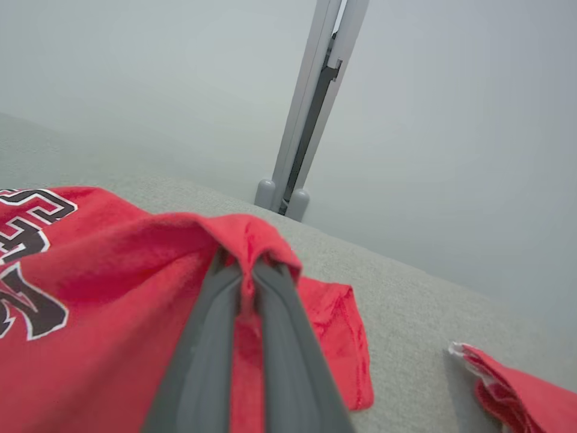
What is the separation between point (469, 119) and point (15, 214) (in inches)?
23.32

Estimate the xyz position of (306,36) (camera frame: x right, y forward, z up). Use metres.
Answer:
(0.029, 0.483, 0.296)

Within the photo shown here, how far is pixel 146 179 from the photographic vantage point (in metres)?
0.345

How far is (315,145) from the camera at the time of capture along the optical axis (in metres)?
0.582

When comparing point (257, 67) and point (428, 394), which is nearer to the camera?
point (428, 394)

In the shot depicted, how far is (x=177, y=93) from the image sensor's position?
0.580 m

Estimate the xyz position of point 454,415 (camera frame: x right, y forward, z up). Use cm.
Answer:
(11.5, 21.5, -13.9)

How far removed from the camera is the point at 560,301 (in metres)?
0.618

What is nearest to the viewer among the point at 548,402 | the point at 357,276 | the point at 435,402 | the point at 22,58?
the point at 548,402

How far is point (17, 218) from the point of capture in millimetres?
180

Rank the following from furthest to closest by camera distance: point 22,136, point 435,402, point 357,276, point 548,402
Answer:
1. point 22,136
2. point 357,276
3. point 435,402
4. point 548,402

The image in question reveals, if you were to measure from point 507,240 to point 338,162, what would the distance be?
1.117 ft

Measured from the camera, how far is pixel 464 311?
31.7 cm

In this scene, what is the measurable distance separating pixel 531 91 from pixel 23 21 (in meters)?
1.000

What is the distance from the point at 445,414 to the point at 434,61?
0.464 metres

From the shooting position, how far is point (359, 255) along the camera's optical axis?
34.7 centimetres

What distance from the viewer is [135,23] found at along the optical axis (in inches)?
20.69

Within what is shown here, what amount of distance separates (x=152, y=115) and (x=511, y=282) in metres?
0.823

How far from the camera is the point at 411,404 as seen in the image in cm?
21.1

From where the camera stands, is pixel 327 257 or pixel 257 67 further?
pixel 257 67

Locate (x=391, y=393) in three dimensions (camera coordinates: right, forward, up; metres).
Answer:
(0.072, 0.213, -0.123)

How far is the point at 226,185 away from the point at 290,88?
0.256 m

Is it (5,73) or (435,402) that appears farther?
(5,73)
